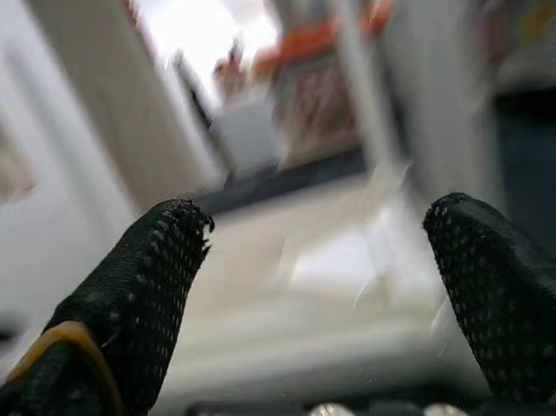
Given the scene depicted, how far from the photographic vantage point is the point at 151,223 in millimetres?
78

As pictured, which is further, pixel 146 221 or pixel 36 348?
pixel 146 221

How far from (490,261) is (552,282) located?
0.037ft

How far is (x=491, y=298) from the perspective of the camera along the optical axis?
0.07 m

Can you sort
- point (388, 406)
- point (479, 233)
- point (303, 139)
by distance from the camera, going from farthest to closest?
point (303, 139), point (479, 233), point (388, 406)

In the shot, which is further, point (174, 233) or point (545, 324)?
point (174, 233)

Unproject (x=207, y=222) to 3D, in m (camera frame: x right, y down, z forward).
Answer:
(-0.019, 0.004, 0.100)

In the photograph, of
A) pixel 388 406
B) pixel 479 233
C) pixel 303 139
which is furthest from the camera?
pixel 303 139

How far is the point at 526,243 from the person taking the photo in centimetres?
6.9

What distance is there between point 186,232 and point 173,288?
1.5 cm

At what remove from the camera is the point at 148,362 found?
0.07m

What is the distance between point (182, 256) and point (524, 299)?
0.222ft

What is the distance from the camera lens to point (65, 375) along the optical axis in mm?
54

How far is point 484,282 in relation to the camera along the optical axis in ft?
0.23

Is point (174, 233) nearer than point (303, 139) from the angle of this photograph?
Yes

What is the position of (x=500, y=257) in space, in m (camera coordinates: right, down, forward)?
(0.042, 0.009, 0.068)

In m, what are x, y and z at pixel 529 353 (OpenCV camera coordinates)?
(0.042, 0.024, 0.061)

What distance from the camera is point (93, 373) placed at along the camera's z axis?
5.6 cm

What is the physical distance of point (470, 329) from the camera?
76 millimetres

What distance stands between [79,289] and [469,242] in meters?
0.08

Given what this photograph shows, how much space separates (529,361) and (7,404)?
0.08 meters

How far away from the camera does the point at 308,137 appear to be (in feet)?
3.11
